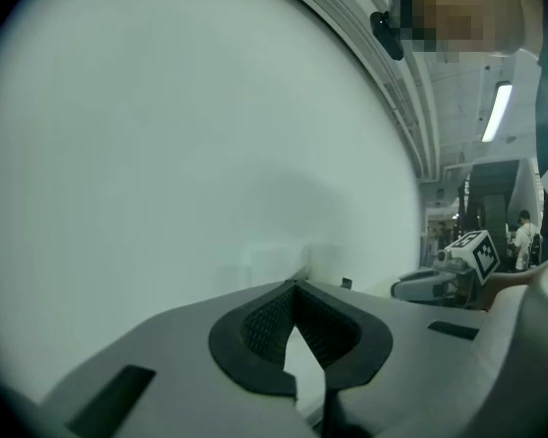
1. What's the z-distance of the point at (176, 157) from the camera? Give it in meters.
Close to 0.213 m.
2. How far would I have to move to get from the point at (189, 252) to the point at (176, 157) in a straight line? Give it in meters.
~0.153 m
3. the camera and the point at (248, 147) less than 0.4 m apart?
yes
4. which is nearer, the point at (189, 252) or the point at (339, 115)
I'd say the point at (189, 252).
5. I want to know how far the point at (248, 147) is from the point at (162, 217). Give it in meters.
About 0.198 m.
